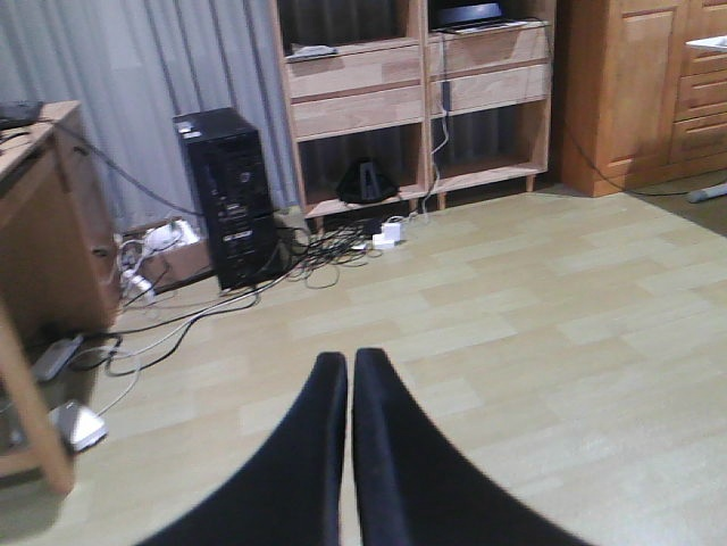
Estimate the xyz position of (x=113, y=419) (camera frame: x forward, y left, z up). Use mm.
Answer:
(1553, 648, -463)

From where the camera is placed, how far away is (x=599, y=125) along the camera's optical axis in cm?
244.0

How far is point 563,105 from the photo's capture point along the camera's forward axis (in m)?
2.623

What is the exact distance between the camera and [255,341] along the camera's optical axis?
1.818 m

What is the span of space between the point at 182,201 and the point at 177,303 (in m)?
0.730

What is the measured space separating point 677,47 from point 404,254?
1451mm

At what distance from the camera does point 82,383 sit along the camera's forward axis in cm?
171.6

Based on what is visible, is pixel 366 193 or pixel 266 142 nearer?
pixel 366 193

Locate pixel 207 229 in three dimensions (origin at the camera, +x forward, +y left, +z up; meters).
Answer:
(2.022, 0.513, 0.072)

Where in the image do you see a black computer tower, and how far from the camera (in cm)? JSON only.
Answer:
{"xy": [228, 193], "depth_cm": 199.8}

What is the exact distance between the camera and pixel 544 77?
2.463 m

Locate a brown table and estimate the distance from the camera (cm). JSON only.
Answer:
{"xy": [46, 229], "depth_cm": 181.6}

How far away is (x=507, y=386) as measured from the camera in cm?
149.4

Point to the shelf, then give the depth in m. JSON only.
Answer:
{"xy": [408, 102], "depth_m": 2.354}

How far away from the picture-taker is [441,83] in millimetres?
2358

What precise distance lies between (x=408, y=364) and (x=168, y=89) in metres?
1.659

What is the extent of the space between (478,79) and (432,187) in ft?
1.639

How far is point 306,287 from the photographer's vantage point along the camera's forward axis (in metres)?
2.105

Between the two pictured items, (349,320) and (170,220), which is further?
(170,220)

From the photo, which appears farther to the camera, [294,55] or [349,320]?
[294,55]
